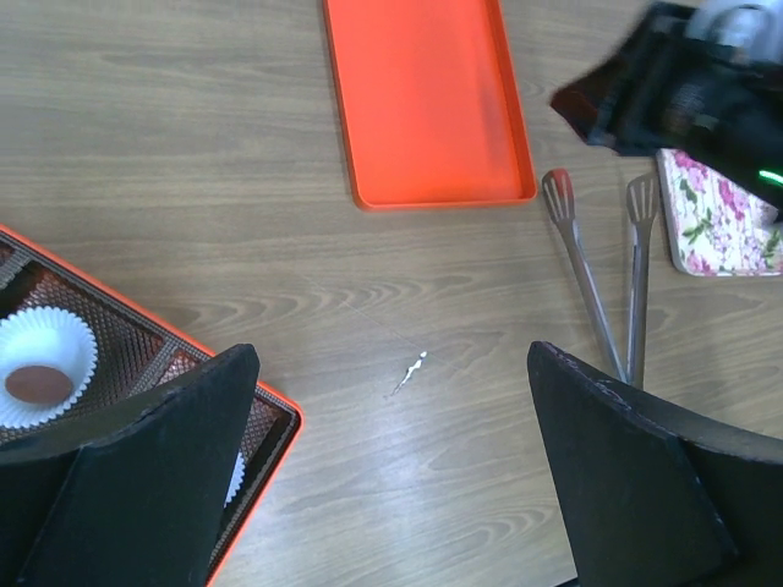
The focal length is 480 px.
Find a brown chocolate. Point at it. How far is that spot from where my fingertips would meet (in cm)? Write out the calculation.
Where the fingertips would meet: at (389, 354), depth ~ 14.9 cm
Brown chocolate: at (31, 384), depth ~ 30.9 cm
Forward = object depth - fingertip depth = 30.9 - 14.9 = 16.0 cm
Right of the fingertips ~ -23.6 cm
Down from the fingertips ~ 3.9 cm
Distance = sqrt(forward**2 + right**2 + down**2) = sqrt(16.0**2 + (-23.6)**2 + 3.9**2) = 28.8 cm
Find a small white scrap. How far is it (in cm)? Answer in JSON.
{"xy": [417, 366], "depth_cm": 44.0}
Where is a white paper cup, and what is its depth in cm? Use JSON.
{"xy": [39, 336], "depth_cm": 31.1}
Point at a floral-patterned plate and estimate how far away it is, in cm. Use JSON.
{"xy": [722, 235], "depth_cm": 63.1}
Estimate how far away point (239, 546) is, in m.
0.361
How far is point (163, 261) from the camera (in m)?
0.370
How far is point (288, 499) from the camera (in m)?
0.380
